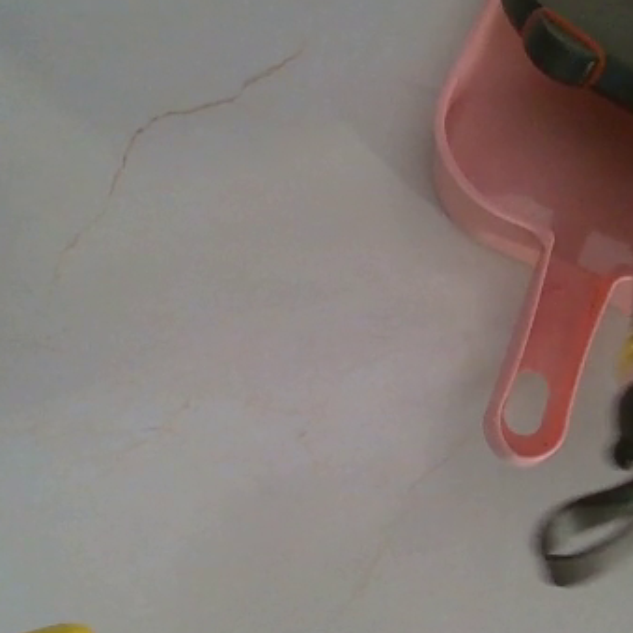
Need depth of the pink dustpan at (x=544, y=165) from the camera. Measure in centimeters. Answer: It's roughly 29.1 cm from the lens.
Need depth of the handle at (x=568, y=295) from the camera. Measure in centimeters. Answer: It's roughly 26.8 cm from the lens.
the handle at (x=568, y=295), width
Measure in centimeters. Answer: Probably around 2.6 cm.
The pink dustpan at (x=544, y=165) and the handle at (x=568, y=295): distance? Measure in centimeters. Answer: It's about 5.9 cm.
